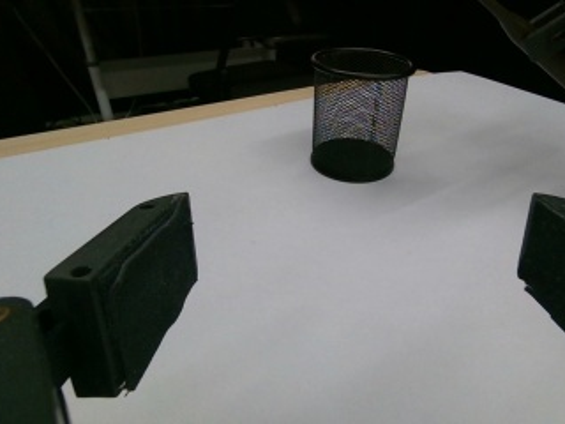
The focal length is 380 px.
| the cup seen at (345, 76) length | 127 mm |
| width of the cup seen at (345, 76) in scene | 76 mm |
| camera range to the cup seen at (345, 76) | 300 mm |
